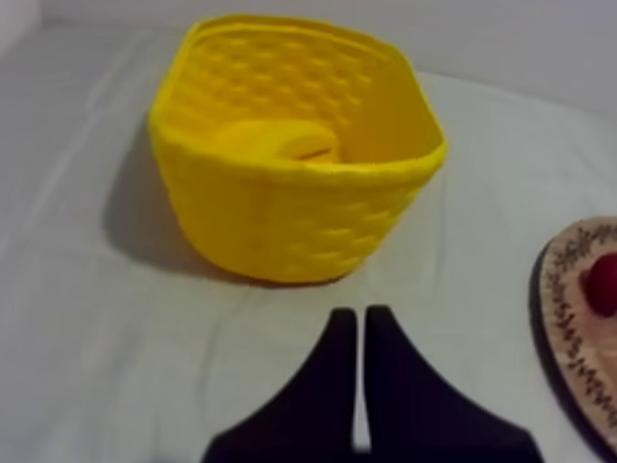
Query: What's nearer the camera in this picture, point (x=403, y=240) or point (x=256, y=236)? Answer in JSON.
Result: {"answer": "point (x=256, y=236)"}
Query: Where along the depth axis is point (x=545, y=224), counting from the camera (cm)? Answer in JSON.
Result: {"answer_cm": 47.8}
Query: How far away from the viewer does point (x=309, y=38) sit (cm)? Answer in JSON.
Result: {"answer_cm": 45.0}
Query: between point (x=120, y=162) and point (x=84, y=342) which is further from camera
Answer in JSON.
Result: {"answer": "point (x=120, y=162)"}
Query: Please report the distance between the lens and point (x=93, y=163). Answer in cm. Answer in JSON.
Result: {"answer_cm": 44.9}
Query: how far is point (x=545, y=224) from point (x=403, y=240) in real life
Answer in cm. Answer in JSON.
Result: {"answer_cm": 16.9}
Query: Compute the norm of the vector from point (x=84, y=342) to point (x=256, y=236). Answer in cm. Answer in JSON.
Result: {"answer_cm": 13.8}
Query: Could you tell me how far apart point (x=309, y=38) and point (x=93, y=163) really are (cm)? Answer in JSON.
Result: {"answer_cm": 23.6}
